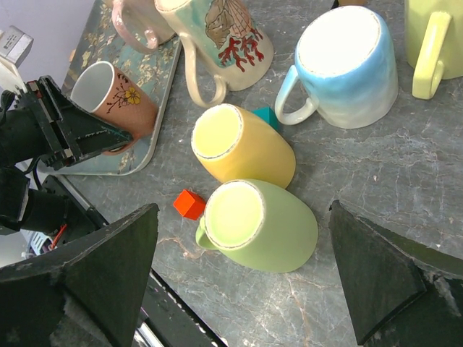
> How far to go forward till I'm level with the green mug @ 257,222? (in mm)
The green mug @ 257,222: 40 mm.
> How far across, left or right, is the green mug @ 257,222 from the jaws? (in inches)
Should be 0.4 in right.
